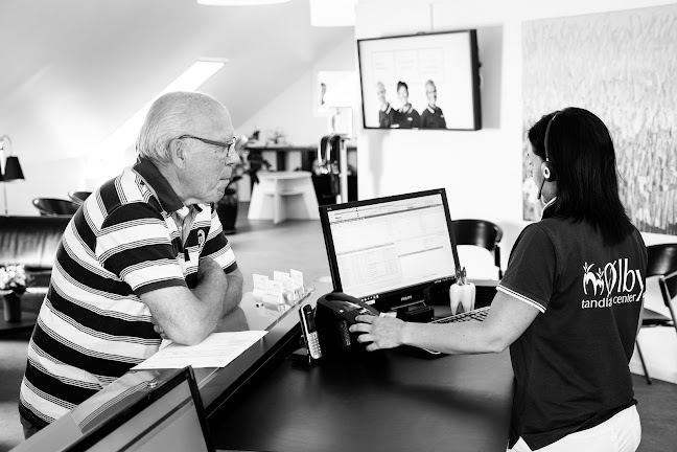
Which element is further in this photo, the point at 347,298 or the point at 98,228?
the point at 347,298

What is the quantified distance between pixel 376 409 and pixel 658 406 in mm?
3167

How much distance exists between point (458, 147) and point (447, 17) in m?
0.92

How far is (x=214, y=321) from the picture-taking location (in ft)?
7.00

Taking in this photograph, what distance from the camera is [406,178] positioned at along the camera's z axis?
6121 millimetres

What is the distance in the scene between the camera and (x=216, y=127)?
6.89 ft

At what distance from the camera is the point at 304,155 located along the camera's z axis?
1370 centimetres

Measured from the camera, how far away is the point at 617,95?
492 cm

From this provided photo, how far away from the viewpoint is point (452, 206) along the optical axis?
5906mm

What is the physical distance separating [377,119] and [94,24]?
3501mm

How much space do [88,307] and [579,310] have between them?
47.1 inches

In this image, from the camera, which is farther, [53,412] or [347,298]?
[347,298]

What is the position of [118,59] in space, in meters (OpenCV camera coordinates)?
(-2.53, -1.92, 9.24)

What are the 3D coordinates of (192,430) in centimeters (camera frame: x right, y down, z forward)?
(-24, 34, 133)

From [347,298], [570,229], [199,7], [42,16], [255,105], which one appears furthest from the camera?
[255,105]

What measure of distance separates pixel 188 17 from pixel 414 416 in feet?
26.5

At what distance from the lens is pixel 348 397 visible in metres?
2.01

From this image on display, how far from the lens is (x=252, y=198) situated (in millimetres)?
12430

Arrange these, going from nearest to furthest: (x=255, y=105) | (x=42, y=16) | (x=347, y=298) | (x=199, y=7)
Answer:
(x=347, y=298) < (x=42, y=16) < (x=199, y=7) < (x=255, y=105)

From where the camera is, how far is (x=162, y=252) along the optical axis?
6.46ft

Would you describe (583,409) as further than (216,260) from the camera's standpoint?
No

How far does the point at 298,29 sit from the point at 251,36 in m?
0.95

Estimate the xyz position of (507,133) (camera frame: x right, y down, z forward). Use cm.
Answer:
(116, -64, 553)
